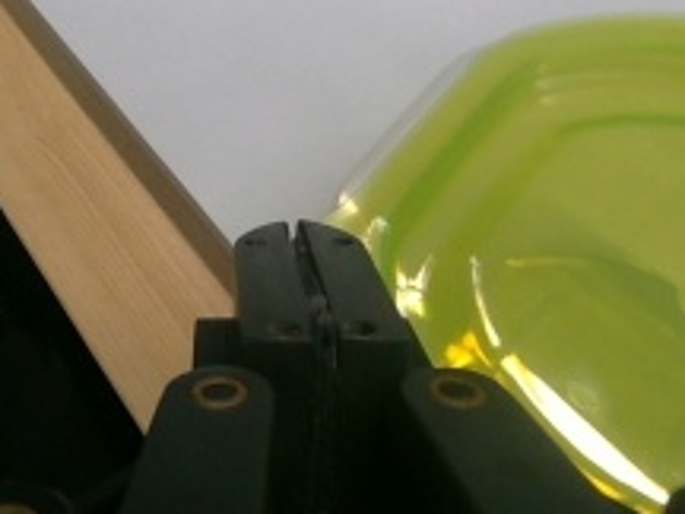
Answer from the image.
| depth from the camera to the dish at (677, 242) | 7.2 inches. |
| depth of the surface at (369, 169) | 7.5 inches. |
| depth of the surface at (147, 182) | 8.4 inches. |
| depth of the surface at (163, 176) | 8.3 inches. |
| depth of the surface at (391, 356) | 3.3 inches. |
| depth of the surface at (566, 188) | 7.5 inches. |
